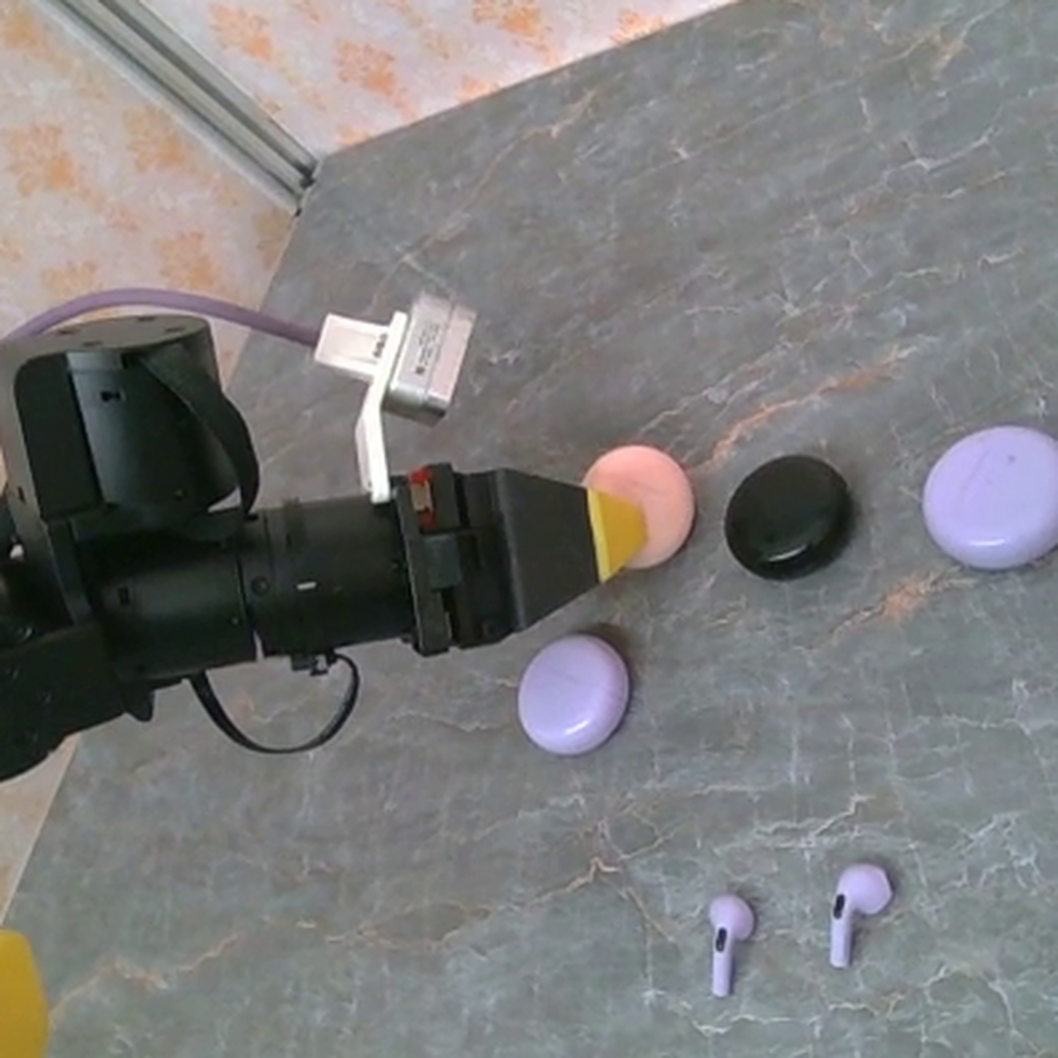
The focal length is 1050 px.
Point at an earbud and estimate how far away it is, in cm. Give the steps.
Location: (861, 888)
Edge pixels: (831, 939), (878, 868)
Apparent span = √((878 − 831)² + (939 − 868)²) = 85 px
Physical span ≈ 2.7 cm
Depth = focal length × physical span / apparent span = 1050 × 2.7 / 85 = 33.4 cm
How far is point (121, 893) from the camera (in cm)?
59.1
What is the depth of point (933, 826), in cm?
32.9
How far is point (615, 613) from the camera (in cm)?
44.5
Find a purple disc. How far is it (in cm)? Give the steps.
Location: (578, 679)
Edge pixels: (532, 738), (615, 654)
Apparent span = √((615 − 532)² + (738 − 654)²) = 118 px
Physical span ≈ 4.8 cm
Depth = focal length × physical span / apparent span = 1050 × 4.8 / 118 = 42.7 cm
